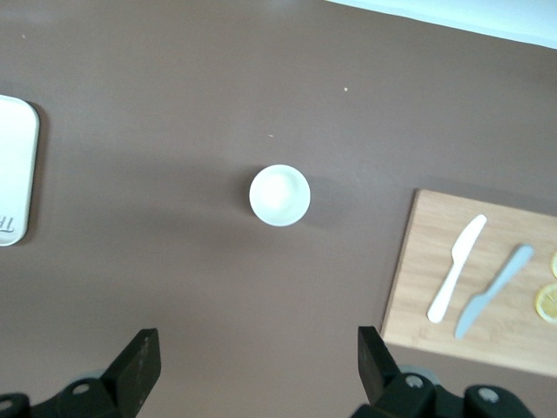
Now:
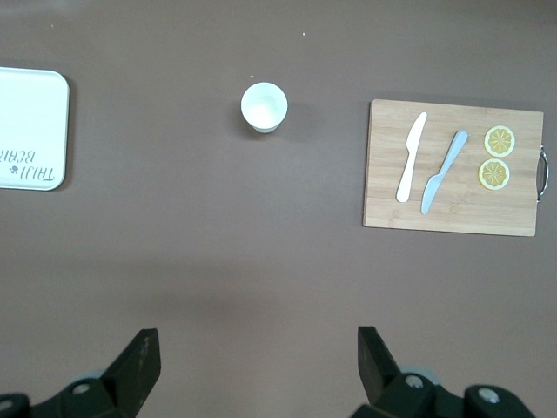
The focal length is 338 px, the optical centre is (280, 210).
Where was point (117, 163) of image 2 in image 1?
[92, 222]
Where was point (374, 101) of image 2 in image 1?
[422, 192]
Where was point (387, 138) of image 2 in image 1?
[430, 240]
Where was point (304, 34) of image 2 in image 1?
[346, 89]
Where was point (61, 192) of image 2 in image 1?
[21, 246]
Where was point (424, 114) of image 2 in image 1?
[482, 218]
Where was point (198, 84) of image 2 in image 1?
[201, 138]
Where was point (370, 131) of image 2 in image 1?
[409, 229]
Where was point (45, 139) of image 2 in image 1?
[5, 181]
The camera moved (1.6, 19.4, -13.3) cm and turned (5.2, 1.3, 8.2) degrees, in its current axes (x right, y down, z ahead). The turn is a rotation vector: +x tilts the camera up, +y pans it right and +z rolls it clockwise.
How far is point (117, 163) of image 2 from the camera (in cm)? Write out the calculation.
Same point in image 1: (92, 222)
Lens distortion: small
Without the rotation = (92, 222) rotated by (-5.2, -1.3, -8.2) degrees = (86, 281)
Shift in y = 281 − 163 = 118 px
Pixels from centre = 281 − 210 = 71 px
Depth = (focal length × move down − pixels from centre × move ahead) ÷ shift = (338 × 19.4 − 71 × (-13.3)) ÷ 118 = (6557.2 − (-944.3)) ÷ 118 = 7501.5 ÷ 118 = 63.6 cm
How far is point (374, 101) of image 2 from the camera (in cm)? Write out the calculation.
Same point in image 1: (422, 192)
Lens distortion: small
Without the rotation = (422, 192) rotated by (-5.2, -1.3, -8.2) degrees = (411, 203)
Shift in y = 203 − 101 = 102 px
Pixels from centre = 203 − 210 = -7 px
Depth = (focal length × move down − pixels from centre × move ahead) ÷ shift = (338 × 19.4 − (-7) × (-13.3)) ÷ 102 = (6557.2 − 93.1) ÷ 102 = 6464.1 ÷ 102 = 63.4 cm
